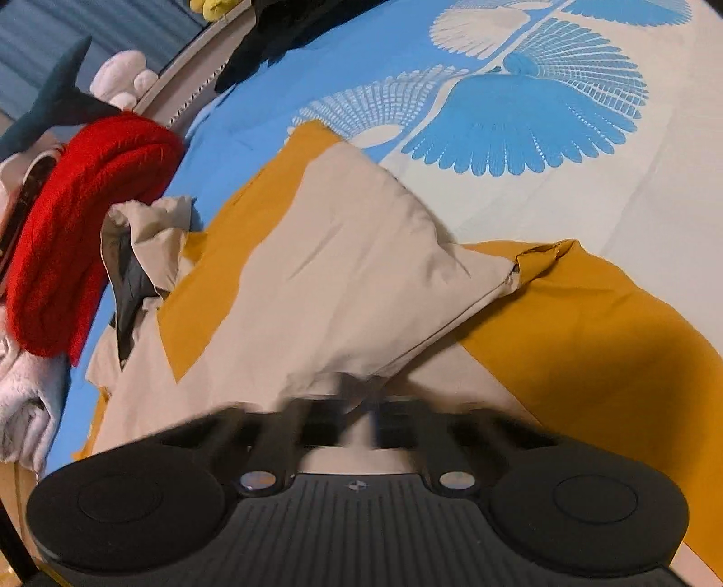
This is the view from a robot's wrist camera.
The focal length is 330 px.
I want to know how far the point at (392,141) is from the camera. Answer in millimetres. A rough figure will do.
287 mm
I want to know how far the point at (552,223) is from the camera. Answer in millimetres. A rough figure will do.
188 mm
I want to know how far the point at (583,334) is from the camera. Answer in millimetres. A rough figure will do.
143 mm
I want to know how far the point at (190,267) is from the camera. Answer in millimetres. A rough figure will do.
311 mm
